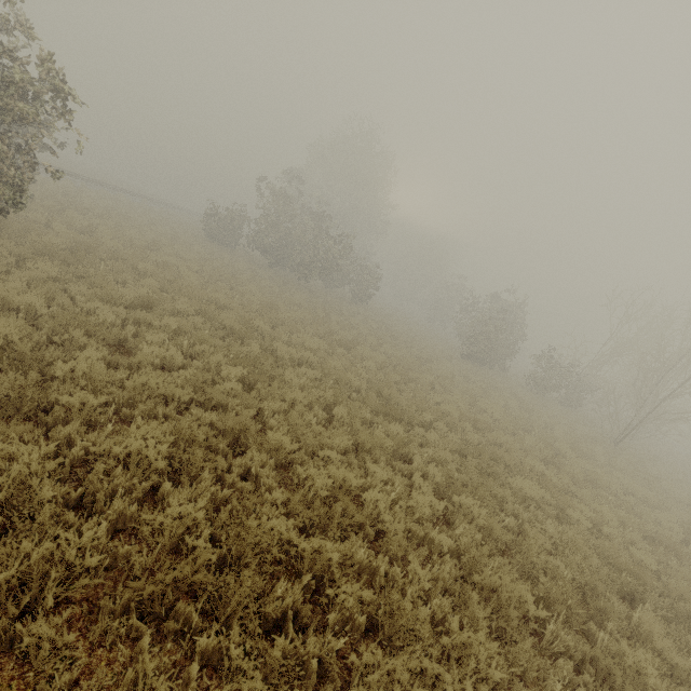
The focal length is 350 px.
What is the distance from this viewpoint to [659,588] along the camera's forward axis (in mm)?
6828

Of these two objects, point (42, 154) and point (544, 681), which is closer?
point (544, 681)

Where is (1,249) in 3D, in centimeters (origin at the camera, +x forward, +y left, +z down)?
(831, 827, -230)

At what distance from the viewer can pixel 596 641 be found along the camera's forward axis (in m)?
5.25

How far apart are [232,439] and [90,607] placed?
9.91ft

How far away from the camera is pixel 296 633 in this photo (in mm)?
3635

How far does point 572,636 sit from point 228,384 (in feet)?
22.1

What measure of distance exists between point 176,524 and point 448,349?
26684 millimetres

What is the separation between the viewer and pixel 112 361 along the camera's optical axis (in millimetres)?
6461

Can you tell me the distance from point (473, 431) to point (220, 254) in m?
19.1

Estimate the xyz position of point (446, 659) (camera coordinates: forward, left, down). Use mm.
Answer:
(3803, -1111, 3452)

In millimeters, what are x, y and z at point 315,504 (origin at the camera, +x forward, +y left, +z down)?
(5082, 437, 2342)

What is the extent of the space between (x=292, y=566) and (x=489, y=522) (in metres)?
3.86

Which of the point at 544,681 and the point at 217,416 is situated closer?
the point at 544,681

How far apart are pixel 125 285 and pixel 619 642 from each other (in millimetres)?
13955

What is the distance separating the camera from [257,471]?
5.33m

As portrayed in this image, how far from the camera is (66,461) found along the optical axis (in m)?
4.18

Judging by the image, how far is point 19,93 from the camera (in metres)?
7.55

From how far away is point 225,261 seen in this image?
22391 millimetres

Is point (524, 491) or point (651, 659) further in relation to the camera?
point (524, 491)

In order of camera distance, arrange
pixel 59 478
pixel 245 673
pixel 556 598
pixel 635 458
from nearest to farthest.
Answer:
pixel 245 673
pixel 59 478
pixel 556 598
pixel 635 458

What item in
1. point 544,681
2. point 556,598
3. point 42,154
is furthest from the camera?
point 42,154
